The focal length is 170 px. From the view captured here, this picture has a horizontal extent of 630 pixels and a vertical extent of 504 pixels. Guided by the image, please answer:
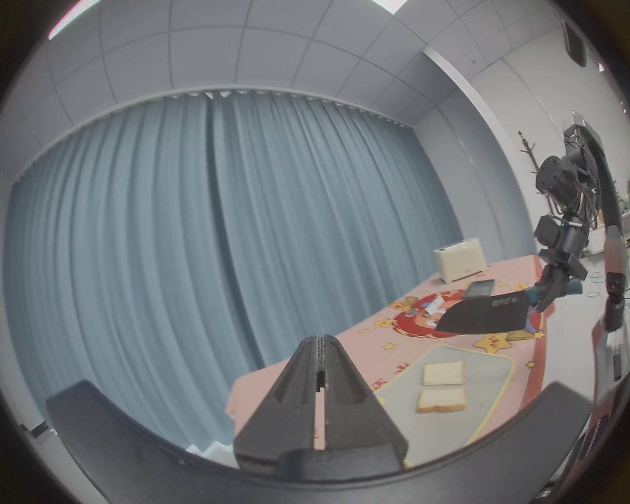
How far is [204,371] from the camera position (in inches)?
29.63

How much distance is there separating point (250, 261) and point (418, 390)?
3.246 ft

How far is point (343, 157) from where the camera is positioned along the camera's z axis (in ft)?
5.004

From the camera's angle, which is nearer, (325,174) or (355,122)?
(325,174)

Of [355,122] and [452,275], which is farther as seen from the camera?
[355,122]

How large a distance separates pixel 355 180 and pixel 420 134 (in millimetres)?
2353

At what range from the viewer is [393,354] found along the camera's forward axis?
0.362 meters

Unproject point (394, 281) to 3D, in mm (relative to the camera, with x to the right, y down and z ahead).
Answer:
(720, 288, 1436)

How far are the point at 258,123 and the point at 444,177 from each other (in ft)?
9.530

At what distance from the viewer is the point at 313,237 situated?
121.6 centimetres

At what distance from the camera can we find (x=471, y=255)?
622 mm

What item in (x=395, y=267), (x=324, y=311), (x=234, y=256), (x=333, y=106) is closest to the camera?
(x=234, y=256)

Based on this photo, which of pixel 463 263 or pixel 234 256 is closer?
pixel 463 263

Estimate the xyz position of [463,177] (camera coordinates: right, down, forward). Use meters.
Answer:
(2.376, -1.142, 2.047)

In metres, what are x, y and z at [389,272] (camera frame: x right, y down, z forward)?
(0.675, 0.203, 1.437)

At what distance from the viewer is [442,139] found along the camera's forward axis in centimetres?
215.3

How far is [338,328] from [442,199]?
8.388 ft

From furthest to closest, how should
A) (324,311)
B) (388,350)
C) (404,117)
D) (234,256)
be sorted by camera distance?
(404,117) > (324,311) > (234,256) > (388,350)

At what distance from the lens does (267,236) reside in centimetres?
106.9

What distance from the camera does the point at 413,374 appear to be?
264 mm

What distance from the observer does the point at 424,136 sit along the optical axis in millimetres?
2403

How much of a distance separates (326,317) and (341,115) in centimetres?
221.7

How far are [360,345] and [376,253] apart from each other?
3.491 ft
